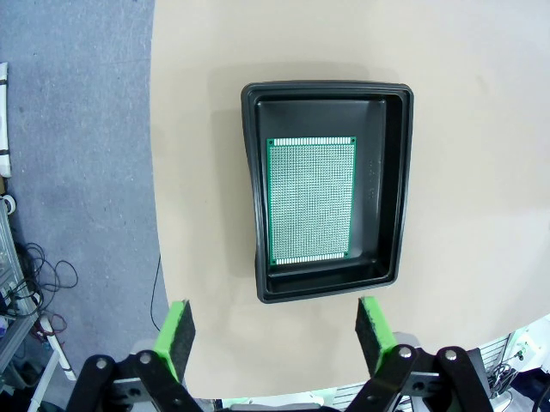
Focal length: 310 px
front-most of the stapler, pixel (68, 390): Not visible.
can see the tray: Yes.
